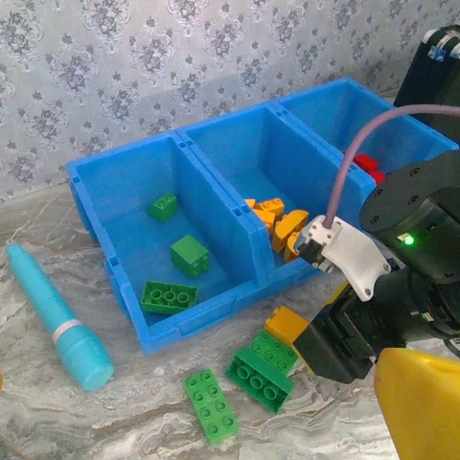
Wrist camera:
Question: OK, so which way does the orange lego @ 285,325 need to be slid to line up with the gripper, left or right in this view?
Answer: left

Question: Quick one: is the gripper right or left of the green brick @ 215,414 in the frame?
Answer: left

Question: From the green brick @ 215,414, which vertical direction in the image leads to the orange lego @ 285,325? Say up or down.
Answer: up

Question: which direction does the teal tube need to be dragged to reach the orange lego @ 285,325, right or left?
Answer: right

Question: Is 11 cm of forward travel too little to carry the fingertips to the point where they line up with the orange lego @ 285,325?
Answer: yes

